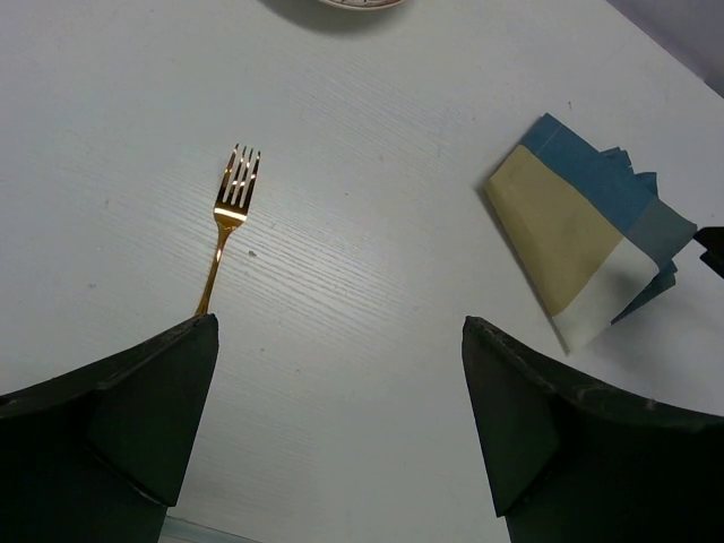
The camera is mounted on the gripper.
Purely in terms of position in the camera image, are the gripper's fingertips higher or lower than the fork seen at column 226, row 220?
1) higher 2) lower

2)

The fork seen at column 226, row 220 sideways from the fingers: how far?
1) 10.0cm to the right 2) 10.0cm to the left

2)

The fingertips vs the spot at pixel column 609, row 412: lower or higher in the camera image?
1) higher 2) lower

1)

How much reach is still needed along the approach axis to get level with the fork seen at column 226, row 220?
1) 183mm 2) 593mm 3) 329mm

1)

